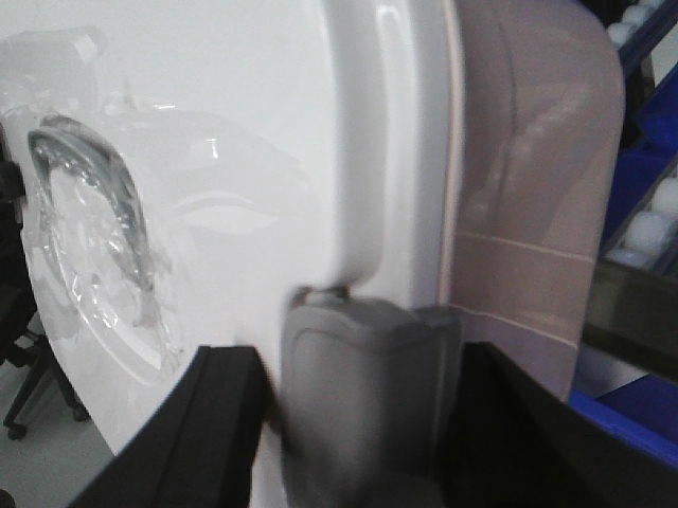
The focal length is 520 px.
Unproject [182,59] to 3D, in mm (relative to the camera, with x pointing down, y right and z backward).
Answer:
(-37, -33, -112)

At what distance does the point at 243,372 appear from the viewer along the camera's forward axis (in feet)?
0.317

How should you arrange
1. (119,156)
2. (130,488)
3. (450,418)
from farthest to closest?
(119,156), (450,418), (130,488)

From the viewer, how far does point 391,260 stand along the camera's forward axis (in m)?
0.090

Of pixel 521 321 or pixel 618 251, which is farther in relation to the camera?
pixel 618 251

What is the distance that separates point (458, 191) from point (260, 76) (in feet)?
0.134

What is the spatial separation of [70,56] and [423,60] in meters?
0.117

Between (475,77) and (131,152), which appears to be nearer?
(475,77)

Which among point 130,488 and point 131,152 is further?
point 131,152

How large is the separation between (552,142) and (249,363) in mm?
72

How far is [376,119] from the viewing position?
84mm

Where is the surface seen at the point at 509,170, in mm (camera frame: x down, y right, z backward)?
(-12, 31, -97)

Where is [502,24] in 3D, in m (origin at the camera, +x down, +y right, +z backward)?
(-0.036, 0.028, -0.091)

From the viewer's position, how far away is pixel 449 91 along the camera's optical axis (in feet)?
0.271

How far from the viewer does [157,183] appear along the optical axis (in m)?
0.132

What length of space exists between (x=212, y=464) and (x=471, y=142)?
0.209ft

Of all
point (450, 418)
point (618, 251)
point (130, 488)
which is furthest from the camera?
point (618, 251)

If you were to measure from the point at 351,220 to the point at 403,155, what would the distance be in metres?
0.014

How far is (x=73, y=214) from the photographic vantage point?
0.190 m

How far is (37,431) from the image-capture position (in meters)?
1.669

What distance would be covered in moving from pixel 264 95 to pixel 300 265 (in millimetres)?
32

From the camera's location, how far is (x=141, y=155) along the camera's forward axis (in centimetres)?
13.3

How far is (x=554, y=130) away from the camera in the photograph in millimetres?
102
